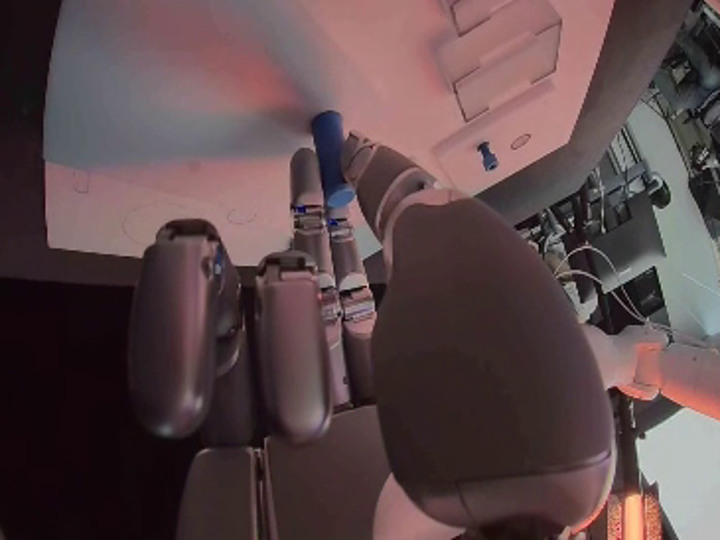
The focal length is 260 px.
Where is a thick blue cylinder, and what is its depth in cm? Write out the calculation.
Location: (328, 131)
Endpoints: (324, 113), (341, 206)
Span in the image = √((341 − 324)² + (206 − 113)²) = 95 px
Physical span ≈ 4.3 cm
Depth = focal length × physical span / span in the image = 260 × 4.3 / 95 = 11.8 cm
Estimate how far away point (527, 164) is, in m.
0.32
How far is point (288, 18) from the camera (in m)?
0.09
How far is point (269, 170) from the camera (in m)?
0.16
